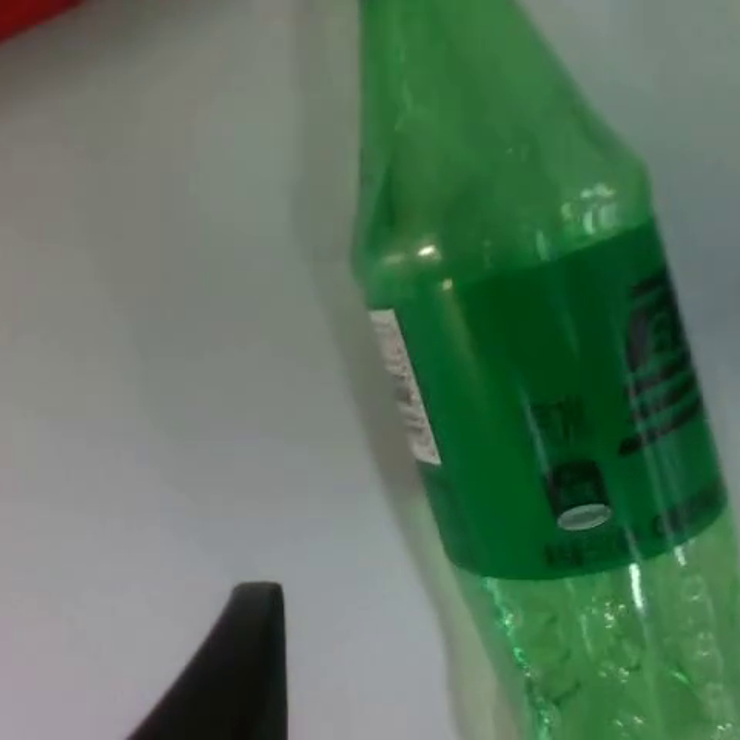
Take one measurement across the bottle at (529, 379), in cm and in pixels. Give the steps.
Actual size: about 5.8 cm
Edge pixels: (403, 411), (685, 340)
Size in pixels = sqrt((685 - 403)^2 + (411 - 340)^2) = 291 px
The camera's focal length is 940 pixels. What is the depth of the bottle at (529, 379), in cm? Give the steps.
Depth = focal length * actual size / size in pixels = 940 * 5.8 / 291 = 18.7 cm
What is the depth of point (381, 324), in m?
0.195
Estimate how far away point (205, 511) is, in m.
0.231
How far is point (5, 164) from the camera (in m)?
0.215
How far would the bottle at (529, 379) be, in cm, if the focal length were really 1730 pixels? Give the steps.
Depth = focal length * actual size / size in pixels = 1730 * 5.8 / 291 = 34.5 cm
